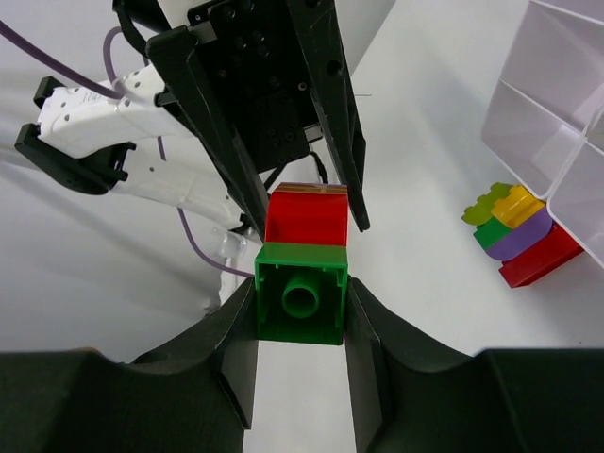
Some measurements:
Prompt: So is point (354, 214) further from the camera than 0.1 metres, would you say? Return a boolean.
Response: True

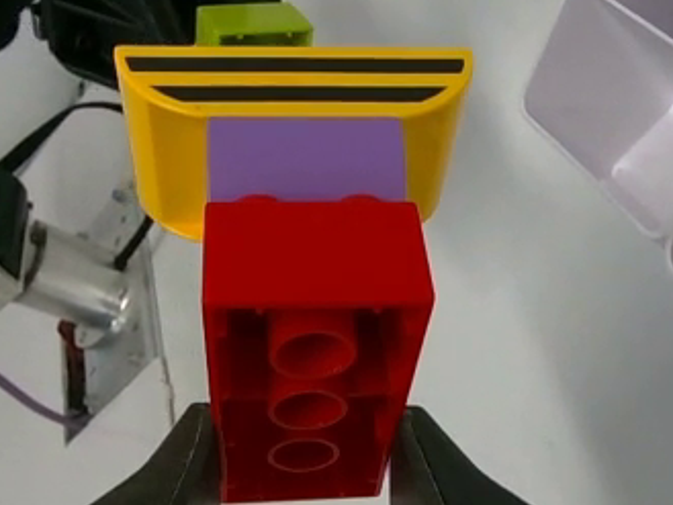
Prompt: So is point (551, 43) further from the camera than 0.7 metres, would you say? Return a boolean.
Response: False

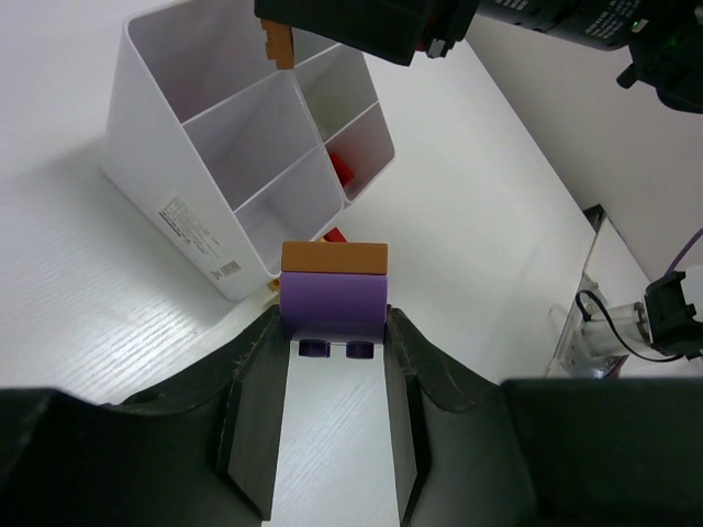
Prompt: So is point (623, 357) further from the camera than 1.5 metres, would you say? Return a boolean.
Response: False

